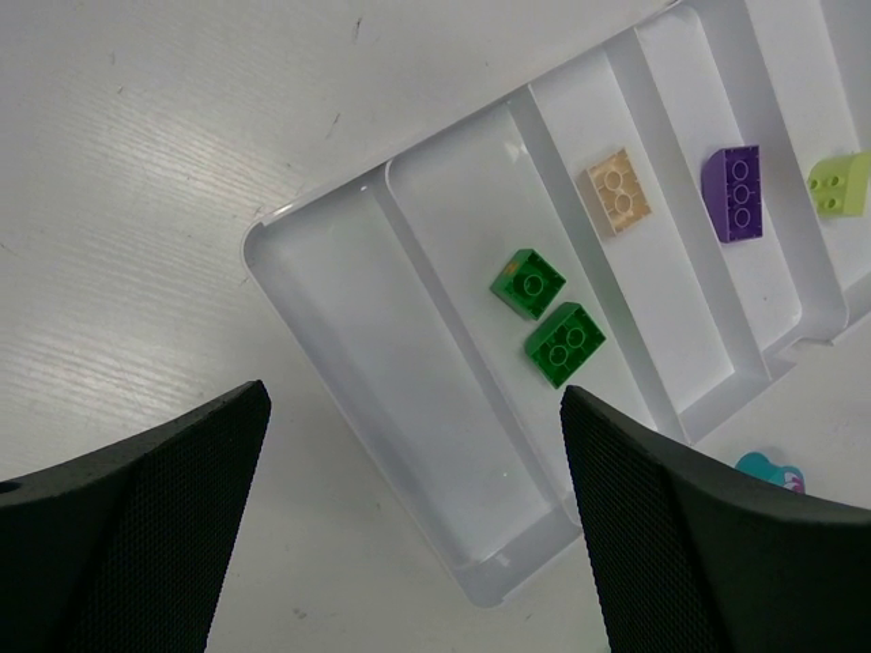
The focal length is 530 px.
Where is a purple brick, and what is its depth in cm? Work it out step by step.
Location: (730, 173)
Edge pixels: (729, 148), (734, 240)
Apparent size = sqrt((734 - 729)^2 + (240 - 148)^2) = 92 px
Physical size: about 6.3 cm
Distance from the camera = focal length * physical size / apparent size = 530 * 6.3 / 92 = 36.3 cm
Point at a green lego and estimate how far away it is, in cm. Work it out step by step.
Location: (566, 339)
Edge pixels: (539, 367), (589, 317)
Apparent size = sqrt((589 - 539)^2 + (367 - 317)^2) = 71 px
Physical size: about 4.6 cm
Distance from the camera = focal length * physical size / apparent size = 530 * 4.6 / 71 = 34.3 cm
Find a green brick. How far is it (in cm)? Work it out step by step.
Location: (839, 180)
Edge pixels: (839, 157), (839, 215)
Apparent size = 215 - 157 = 58 px
Physical size: about 4.5 cm
Distance from the camera = focal length * physical size / apparent size = 530 * 4.5 / 58 = 41.1 cm
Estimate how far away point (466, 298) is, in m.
0.340
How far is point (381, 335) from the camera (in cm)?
32.8
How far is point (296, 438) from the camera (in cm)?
32.3
